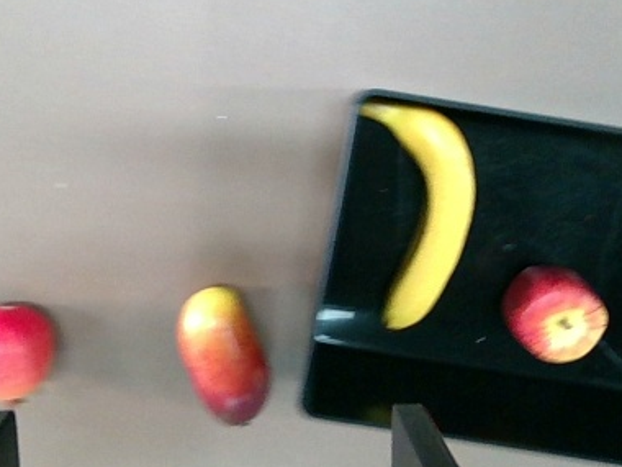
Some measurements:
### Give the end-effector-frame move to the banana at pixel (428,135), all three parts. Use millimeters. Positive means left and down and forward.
-142, -70, 312

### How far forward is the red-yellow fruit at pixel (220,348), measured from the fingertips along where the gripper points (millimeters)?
337

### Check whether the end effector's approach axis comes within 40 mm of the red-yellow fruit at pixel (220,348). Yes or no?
No

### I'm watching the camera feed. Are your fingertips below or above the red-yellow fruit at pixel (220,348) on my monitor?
Below

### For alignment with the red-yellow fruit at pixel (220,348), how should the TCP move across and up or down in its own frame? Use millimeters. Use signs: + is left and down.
13, 100

